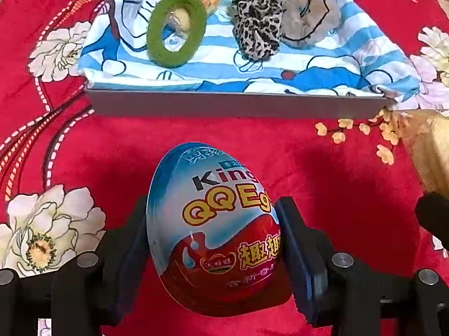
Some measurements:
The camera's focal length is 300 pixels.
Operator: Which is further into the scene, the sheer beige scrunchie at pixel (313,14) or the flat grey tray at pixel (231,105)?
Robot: The sheer beige scrunchie
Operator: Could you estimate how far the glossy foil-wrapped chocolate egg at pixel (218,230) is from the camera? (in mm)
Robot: About 90 mm
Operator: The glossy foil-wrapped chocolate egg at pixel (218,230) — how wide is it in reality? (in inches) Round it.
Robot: About 2 in
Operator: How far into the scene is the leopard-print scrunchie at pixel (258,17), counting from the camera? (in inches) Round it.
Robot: About 12 in
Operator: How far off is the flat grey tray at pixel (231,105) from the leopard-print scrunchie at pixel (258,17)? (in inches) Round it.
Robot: About 5 in
